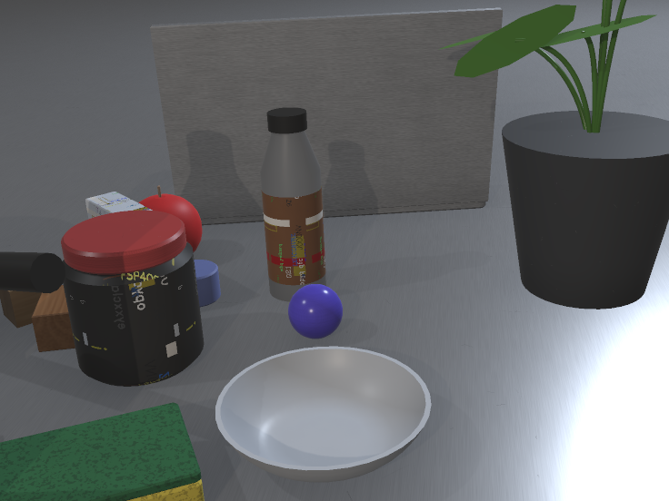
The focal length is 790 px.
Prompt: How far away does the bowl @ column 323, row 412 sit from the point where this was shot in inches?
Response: 19.2 inches

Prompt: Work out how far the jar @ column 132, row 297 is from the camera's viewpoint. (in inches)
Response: 19.7 inches

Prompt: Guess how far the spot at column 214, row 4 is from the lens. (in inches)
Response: 111.1 inches

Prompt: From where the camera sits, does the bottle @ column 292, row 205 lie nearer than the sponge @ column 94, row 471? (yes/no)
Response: No

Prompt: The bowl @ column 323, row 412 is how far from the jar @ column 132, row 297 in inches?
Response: 5.5 inches

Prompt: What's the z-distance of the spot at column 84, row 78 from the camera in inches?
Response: 62.2 inches

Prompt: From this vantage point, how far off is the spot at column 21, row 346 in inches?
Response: 23.1 inches

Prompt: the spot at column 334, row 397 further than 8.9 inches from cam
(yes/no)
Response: Yes

